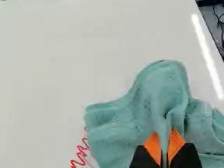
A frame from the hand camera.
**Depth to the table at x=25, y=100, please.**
29.3 centimeters

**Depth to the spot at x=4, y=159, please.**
24.5 centimeters

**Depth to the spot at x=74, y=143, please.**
23.9 centimeters

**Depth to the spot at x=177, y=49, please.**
30.4 centimeters

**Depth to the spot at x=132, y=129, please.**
20.5 centimeters

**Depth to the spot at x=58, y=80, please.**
30.5 centimeters

